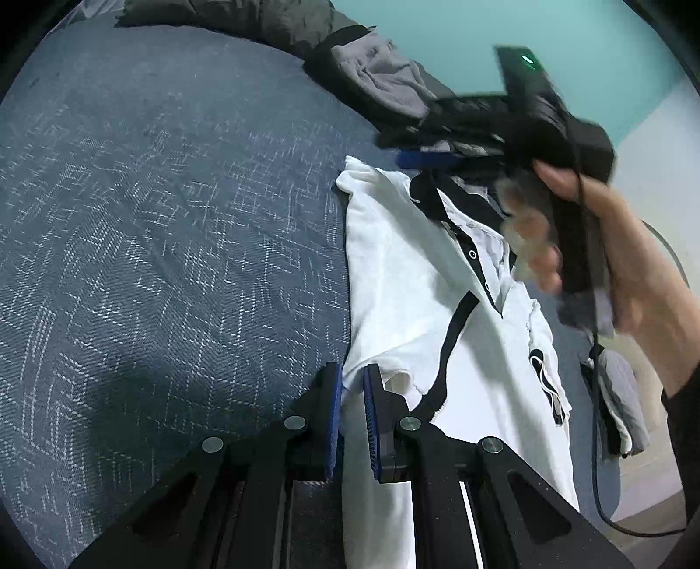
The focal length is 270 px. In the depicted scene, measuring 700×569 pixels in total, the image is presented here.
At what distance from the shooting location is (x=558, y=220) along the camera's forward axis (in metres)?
0.12

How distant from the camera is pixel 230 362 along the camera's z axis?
9.9 centimetres

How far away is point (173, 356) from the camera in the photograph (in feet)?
0.28

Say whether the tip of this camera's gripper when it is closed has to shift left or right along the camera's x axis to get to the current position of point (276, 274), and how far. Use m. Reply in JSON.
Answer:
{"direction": "left", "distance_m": 0.037}

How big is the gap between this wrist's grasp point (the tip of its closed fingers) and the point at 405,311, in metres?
0.06

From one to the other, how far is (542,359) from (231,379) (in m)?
0.39

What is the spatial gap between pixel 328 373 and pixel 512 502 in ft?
0.28

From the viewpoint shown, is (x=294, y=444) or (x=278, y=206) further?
(x=278, y=206)

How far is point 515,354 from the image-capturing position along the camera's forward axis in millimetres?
265

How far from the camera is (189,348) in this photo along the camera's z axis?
0.09m

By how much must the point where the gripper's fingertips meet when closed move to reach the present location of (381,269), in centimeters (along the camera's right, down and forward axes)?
(2.0, -5.4, 4.3)

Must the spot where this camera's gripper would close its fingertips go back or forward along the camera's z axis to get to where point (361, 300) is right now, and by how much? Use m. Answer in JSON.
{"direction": "forward", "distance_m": 0.025}

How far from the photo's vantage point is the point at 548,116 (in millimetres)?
93

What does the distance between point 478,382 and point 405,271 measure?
0.11 m

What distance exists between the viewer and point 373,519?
8.9cm

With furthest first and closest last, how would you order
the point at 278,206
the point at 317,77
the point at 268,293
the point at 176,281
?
1. the point at 317,77
2. the point at 278,206
3. the point at 268,293
4. the point at 176,281

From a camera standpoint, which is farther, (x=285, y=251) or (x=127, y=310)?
(x=285, y=251)

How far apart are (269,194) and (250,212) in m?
0.03

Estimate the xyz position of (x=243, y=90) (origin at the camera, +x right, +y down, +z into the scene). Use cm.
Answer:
(-11.9, -23.3, 22.1)

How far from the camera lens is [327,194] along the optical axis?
201mm

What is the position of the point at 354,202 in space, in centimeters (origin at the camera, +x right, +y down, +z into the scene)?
(0.4, -7.4, 19.9)

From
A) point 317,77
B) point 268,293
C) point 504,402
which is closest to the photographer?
point 268,293

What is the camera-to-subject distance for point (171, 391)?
0.08 m

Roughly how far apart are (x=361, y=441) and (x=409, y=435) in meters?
0.04

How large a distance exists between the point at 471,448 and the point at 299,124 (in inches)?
11.90

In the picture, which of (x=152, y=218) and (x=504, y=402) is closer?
(x=152, y=218)

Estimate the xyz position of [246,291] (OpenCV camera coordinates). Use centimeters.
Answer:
(-4.8, -0.4, 12.0)
